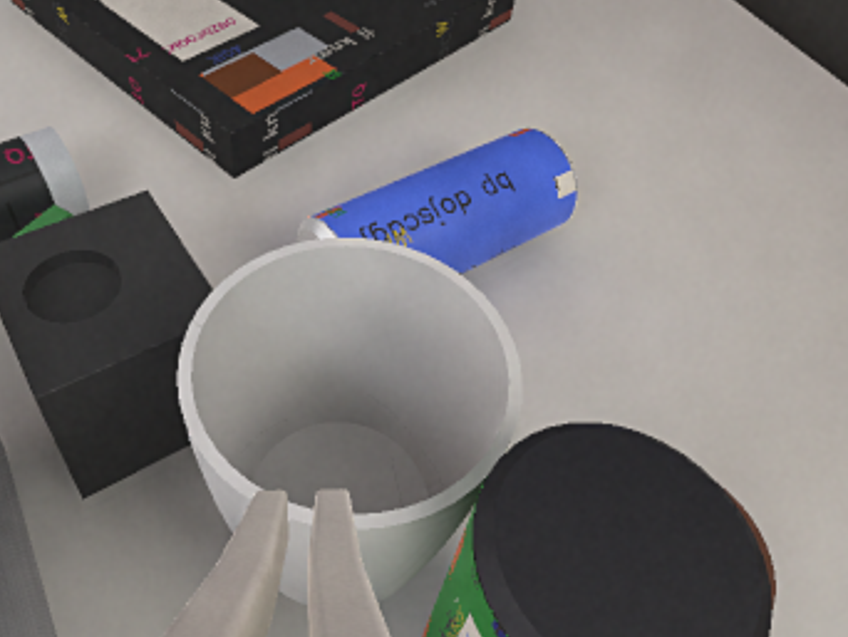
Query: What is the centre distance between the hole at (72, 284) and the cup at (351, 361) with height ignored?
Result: about 10.8 centimeters
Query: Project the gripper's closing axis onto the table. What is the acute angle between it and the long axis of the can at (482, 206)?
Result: about 32°
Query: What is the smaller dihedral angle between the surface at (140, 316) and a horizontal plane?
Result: about 0°
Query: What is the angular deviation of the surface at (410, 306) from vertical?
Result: about 4°
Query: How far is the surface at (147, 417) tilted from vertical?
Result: about 0°
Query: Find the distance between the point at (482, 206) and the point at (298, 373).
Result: about 11.7 centimeters
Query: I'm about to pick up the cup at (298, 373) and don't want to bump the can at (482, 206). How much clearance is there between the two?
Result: about 3.3 centimeters
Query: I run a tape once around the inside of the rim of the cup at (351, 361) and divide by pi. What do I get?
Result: about 9.1 centimeters
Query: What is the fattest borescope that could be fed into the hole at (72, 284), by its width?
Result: about 3.4 centimeters
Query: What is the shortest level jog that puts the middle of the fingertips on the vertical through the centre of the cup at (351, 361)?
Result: about 6.7 centimeters
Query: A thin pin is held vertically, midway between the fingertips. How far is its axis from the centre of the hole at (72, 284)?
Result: about 14.3 centimeters
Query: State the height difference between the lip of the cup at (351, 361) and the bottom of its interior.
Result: about 9.5 centimeters
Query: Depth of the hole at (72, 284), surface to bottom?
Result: about 0.7 centimeters
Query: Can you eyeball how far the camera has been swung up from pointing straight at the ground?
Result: about 38°
